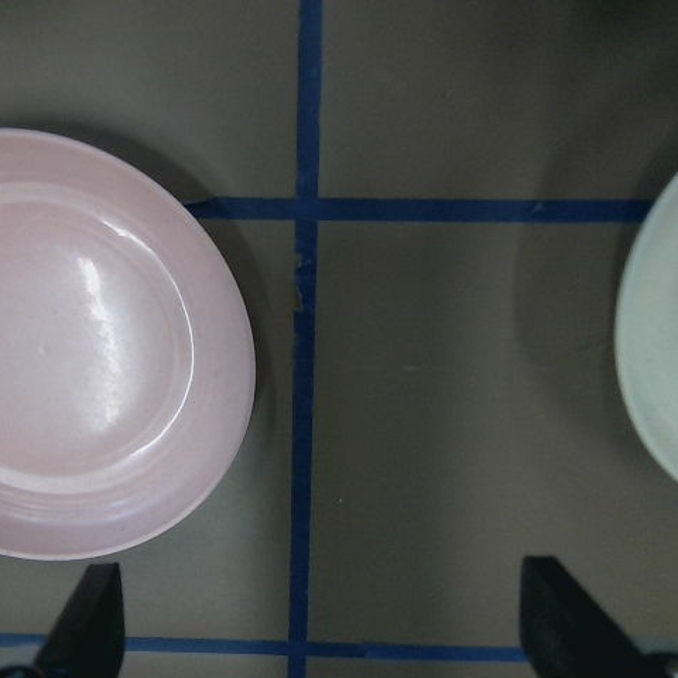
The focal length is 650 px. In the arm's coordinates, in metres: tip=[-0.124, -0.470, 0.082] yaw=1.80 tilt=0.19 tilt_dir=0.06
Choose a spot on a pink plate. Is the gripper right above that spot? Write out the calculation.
Pink plate: at (31, 345)
Spot straight below the gripper: (305, 381)
Gap right in the image ~ -0.117 m
Gap up in the image ~ 0.020 m
Image right, in the arm's axes = (cos(yaw), sin(yaw)) = (cos(1.80), sin(1.80)) = (-0.227, 0.974)
Image up, in the arm's axes = (-sin(yaw), cos(yaw)) = (-0.974, -0.227)
Move = gap right * image right + gap up * image up = -0.117 * (-0.227, 0.974) + 0.020 * (-0.974, -0.227) = (0.007, -0.118) m
Target = tip + move = (-0.124, -0.470) + (0.007, -0.118) = (-0.117, -0.588) m
Length of the move = sqrt(0.007**2 + (-0.118)**2) = 0.118 m
Lined up (within 0.02 m)? 0.118 >= 0.02, so no
